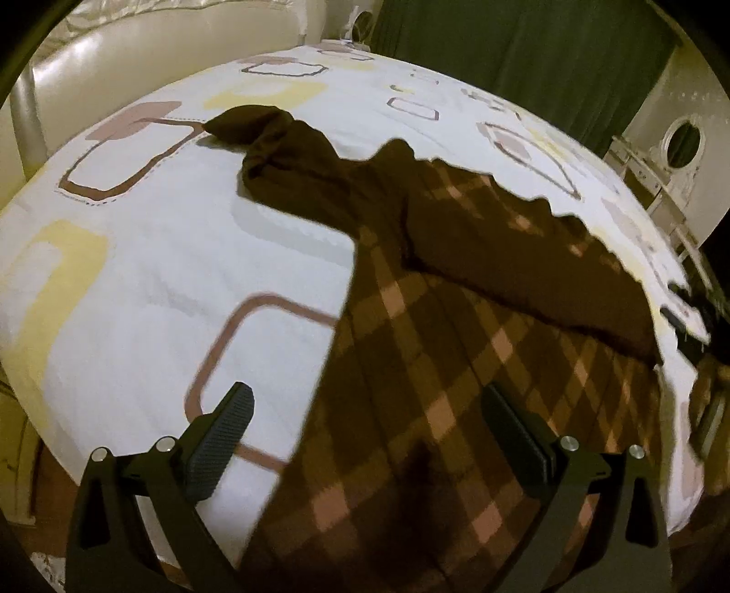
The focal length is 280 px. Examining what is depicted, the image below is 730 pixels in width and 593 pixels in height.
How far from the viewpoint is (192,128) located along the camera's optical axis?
300mm

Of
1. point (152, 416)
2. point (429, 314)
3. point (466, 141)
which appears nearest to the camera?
point (152, 416)

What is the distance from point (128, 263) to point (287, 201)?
150 mm

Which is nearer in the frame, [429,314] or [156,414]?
[156,414]

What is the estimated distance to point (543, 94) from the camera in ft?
4.653

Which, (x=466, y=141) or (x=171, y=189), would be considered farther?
(x=466, y=141)

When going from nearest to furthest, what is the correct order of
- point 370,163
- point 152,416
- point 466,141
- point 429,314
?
point 152,416 < point 429,314 < point 370,163 < point 466,141

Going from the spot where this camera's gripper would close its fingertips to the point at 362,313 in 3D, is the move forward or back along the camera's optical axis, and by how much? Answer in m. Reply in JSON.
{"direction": "forward", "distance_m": 0.044}

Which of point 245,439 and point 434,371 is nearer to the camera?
point 245,439

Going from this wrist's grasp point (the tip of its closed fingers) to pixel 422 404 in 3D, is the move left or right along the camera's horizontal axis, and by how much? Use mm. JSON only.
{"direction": "right", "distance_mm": 32}

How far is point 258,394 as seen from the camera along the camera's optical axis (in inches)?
5.67

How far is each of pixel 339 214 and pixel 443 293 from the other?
0.105 m

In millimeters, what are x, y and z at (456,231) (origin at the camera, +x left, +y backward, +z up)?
(-81, -237, 66)

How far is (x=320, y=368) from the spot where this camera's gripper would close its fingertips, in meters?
0.039

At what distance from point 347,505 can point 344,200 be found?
0.220m

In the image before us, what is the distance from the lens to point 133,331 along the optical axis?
0.468 feet

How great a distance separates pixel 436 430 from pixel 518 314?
120 mm

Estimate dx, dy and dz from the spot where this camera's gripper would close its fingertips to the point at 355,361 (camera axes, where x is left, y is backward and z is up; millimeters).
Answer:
(6, -26, 3)

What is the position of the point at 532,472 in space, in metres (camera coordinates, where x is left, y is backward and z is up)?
(-0.050, -0.063, -0.050)

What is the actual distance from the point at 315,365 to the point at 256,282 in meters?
0.071

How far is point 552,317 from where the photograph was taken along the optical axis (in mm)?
207

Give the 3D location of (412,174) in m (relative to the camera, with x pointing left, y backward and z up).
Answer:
(-0.048, -0.271, 0.138)

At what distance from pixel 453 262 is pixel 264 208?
0.164 metres

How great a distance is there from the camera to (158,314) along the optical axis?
0.154 m

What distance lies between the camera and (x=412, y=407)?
0.148m

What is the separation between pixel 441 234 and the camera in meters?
0.230

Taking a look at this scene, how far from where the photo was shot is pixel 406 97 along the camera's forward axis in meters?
0.528
